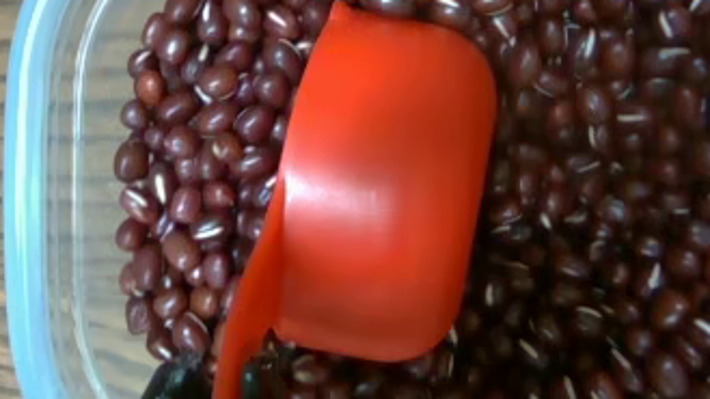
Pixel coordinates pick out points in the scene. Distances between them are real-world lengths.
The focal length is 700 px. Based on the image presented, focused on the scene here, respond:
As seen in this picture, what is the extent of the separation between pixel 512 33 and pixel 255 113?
48 millimetres

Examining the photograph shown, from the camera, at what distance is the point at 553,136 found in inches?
5.16

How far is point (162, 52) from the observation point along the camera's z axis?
0.408 ft

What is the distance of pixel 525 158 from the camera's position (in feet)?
0.43

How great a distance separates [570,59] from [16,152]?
9.6 cm

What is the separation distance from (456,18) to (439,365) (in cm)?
6.3

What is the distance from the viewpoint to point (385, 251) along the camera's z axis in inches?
4.38

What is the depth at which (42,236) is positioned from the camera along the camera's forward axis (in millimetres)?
110

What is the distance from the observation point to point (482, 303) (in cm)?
13.7

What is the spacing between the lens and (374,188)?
0.360 ft

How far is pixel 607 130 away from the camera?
0.426 ft

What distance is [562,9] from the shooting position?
5.05 inches

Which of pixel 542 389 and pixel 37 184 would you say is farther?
pixel 542 389

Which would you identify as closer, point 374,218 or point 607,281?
point 374,218

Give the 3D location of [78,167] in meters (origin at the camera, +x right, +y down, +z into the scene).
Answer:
(-0.048, -0.005, 0.116)

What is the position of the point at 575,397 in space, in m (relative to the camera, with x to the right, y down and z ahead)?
(0.039, 0.035, 0.137)

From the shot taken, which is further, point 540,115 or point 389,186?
point 540,115

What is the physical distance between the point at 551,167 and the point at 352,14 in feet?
0.15

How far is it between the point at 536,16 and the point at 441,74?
0.96 inches

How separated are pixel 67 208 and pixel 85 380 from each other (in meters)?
0.03

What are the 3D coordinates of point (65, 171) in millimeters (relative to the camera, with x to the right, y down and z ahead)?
(-49, -5, 113)
